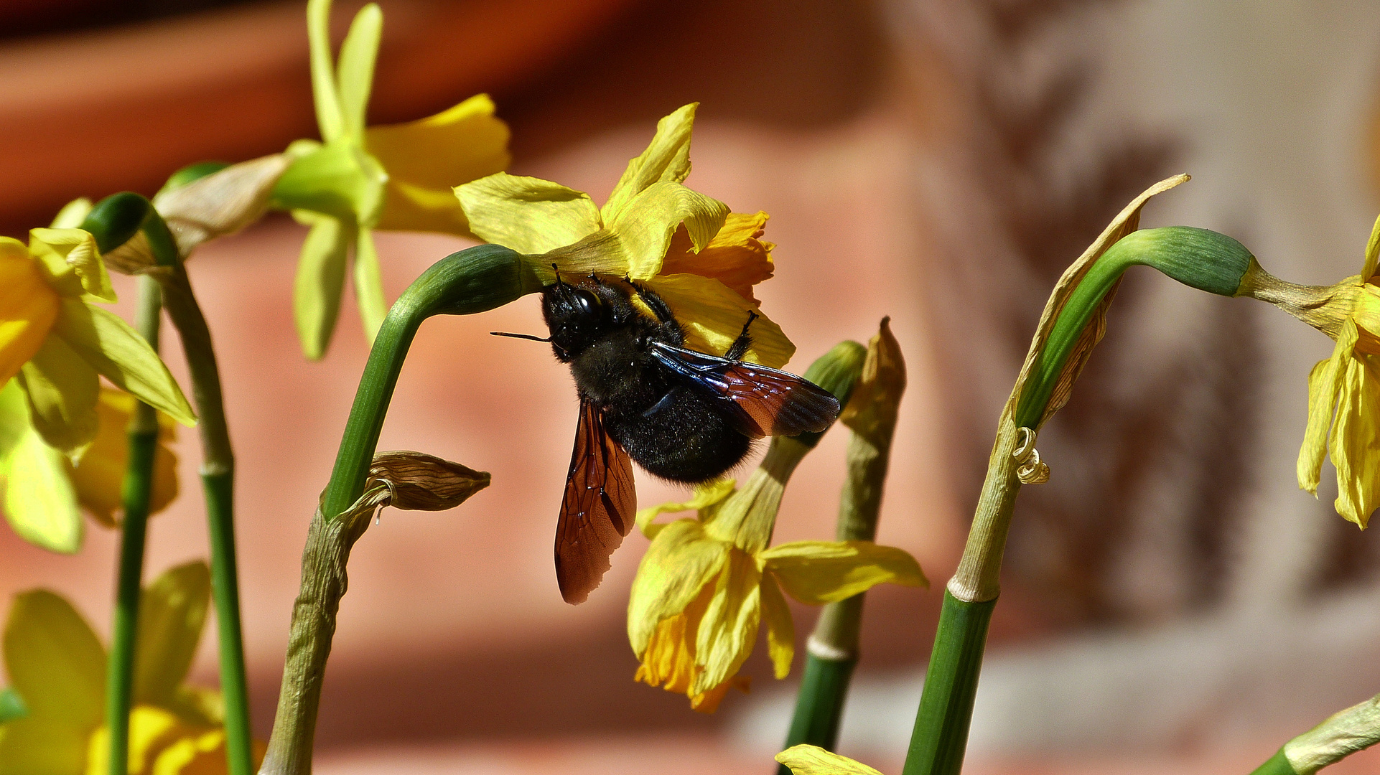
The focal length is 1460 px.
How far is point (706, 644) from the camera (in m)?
0.120
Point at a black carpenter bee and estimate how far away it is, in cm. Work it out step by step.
Pixel: (653, 411)
Edges: (556, 580), (749, 312)
Apparent size = √((749 - 556)² + (580 - 312)²) = 330 px
Real size ≈ 2.9 cm
Depth = focal length · real size / apparent size = 1460 · 2.9 / 330 = 12.8 cm
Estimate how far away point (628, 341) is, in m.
0.128
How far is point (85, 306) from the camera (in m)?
0.117
